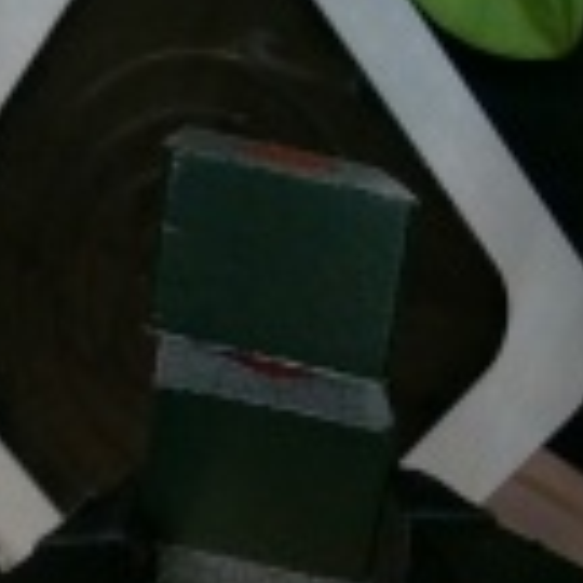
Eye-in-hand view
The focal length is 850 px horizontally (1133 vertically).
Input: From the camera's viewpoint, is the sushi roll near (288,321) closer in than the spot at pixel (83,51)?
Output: Yes.
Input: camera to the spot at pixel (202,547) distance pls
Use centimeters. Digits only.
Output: 12.0
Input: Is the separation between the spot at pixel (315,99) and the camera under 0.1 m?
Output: No.
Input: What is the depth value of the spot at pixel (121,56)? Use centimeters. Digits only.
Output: 20.1
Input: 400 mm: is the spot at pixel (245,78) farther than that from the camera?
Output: No.
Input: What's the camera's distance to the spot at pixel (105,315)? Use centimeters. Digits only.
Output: 21.5
